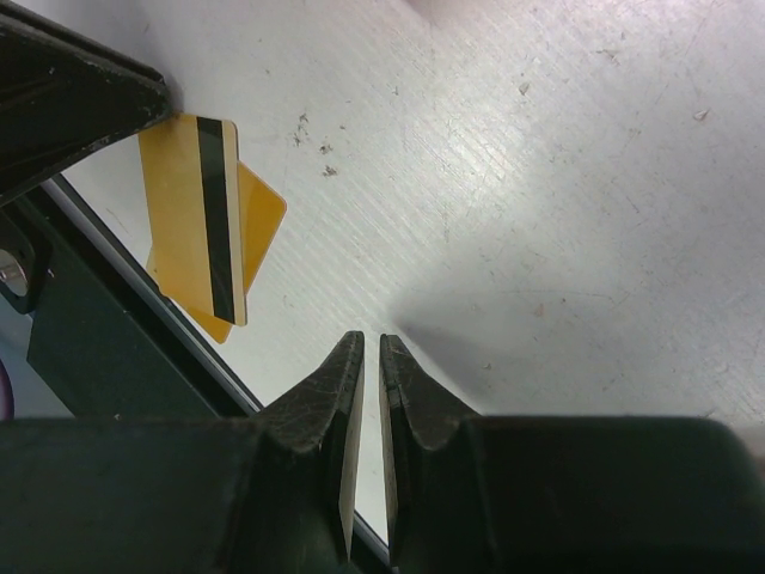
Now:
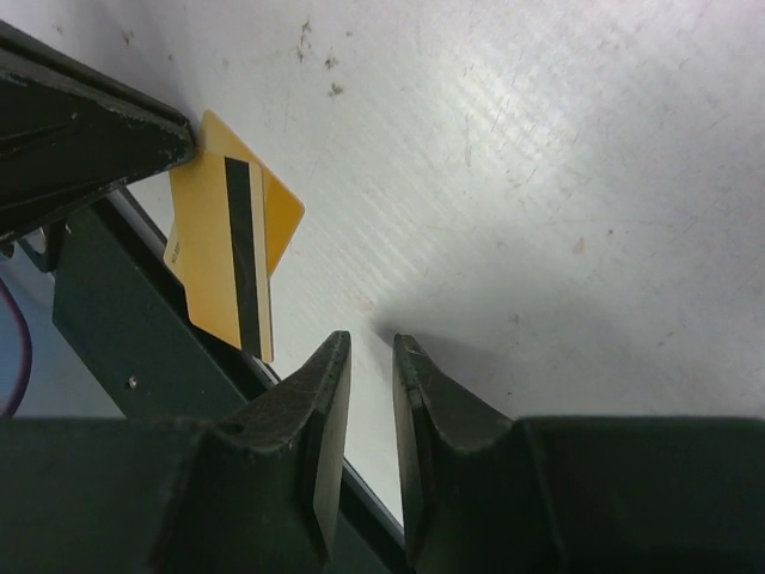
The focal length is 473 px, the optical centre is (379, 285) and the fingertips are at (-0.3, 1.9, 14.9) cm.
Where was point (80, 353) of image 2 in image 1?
[59, 391]
